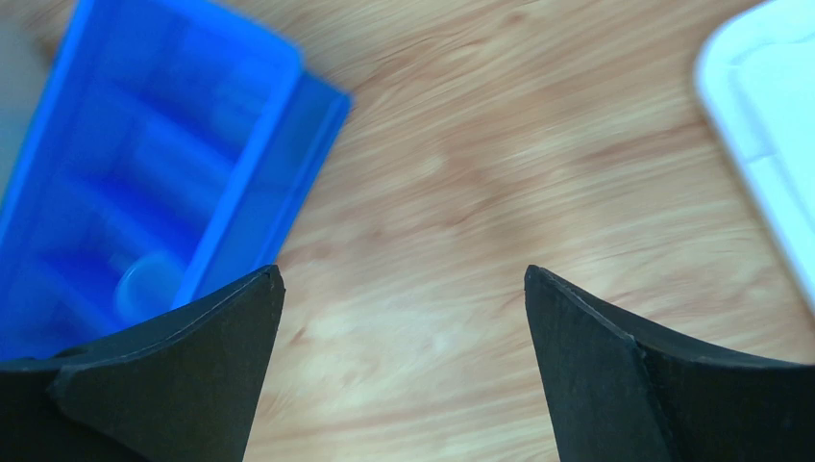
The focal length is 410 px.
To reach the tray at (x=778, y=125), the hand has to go right.
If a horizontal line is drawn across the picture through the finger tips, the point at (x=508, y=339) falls below it.
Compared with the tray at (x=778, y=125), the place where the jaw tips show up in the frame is lower.
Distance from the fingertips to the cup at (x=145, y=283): 27.2 centimeters.
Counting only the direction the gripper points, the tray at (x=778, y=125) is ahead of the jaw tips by 11.0 centimeters.
